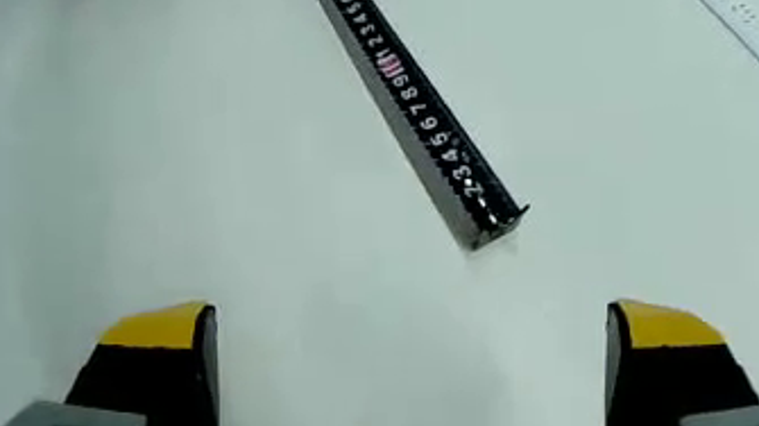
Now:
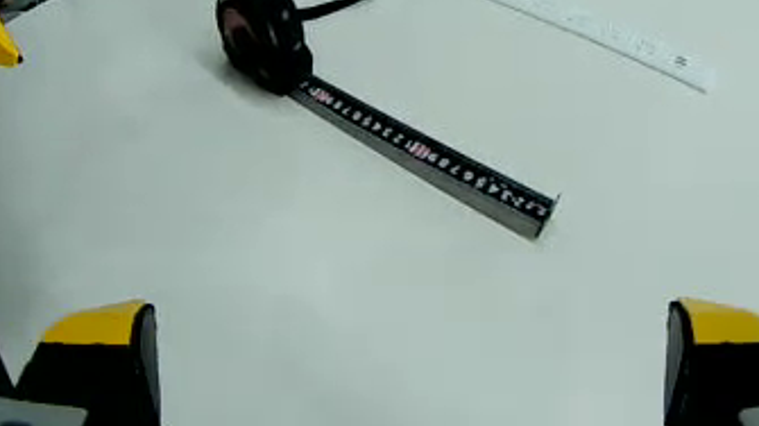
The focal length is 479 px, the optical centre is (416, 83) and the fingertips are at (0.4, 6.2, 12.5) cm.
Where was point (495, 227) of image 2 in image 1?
[432, 211]
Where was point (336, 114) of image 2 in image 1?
out of view
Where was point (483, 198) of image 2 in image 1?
[431, 163]
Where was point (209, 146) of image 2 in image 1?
out of view
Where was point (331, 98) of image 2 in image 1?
out of view
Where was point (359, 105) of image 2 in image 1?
out of view
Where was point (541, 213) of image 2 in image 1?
[495, 221]
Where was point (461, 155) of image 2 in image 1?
[435, 92]
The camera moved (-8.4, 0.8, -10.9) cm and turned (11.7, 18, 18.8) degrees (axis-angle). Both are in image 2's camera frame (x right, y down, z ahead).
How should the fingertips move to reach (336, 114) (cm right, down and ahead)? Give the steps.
Match in image 1: out of view, so can't triangulate
Estimated depth ~ 36.5 cm
Right of the camera = (x - centre x) * depth / focal length = (336 - 416) * 36.5 / 479 = -6.1 cm
Down from the camera = (y - centre y) * depth / focal length = (114 - 83) * 36.5 / 479 = 2.4 cm
Offset = (right, down, depth) - fingertips = (-6.1, 2.4, 36.5) - (0.4, 6.2, 12.5) = (-6.5, -3.8, 24.0) cm
If I closed now, would that point be between the fingertips? no
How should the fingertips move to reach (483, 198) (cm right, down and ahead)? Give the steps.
Match in image 1: (431, 163)
Lens distortion: small
Without the rotation = (431, 163) rotated by (-11.7, -18, -18.8) degrees = (321, 288)
Disparity in x = 321 - 483 = -162 px
Pixels from centre = 321 - 416 = -95 px
Depth = (focal length * move right - pixels from centre * move ahead) / disparity = (479 * (-8.4) - (-95) * (-10.9)) / (-162) = (-4023.6 - 1035.5) / (-162) = -5059.1 / (-162) = 31.2 cm
Right of the camera ~ 4.5 cm
Down from the camera ~ 7.7 cm
Offset = (right, down, depth) - fingertips = (4.5, 7.7, 31.2) - (0.4, 6.2, 12.5) = (4.1, 1.5, 18.7) cm
If I closed now, would that point be between the fingertips? no
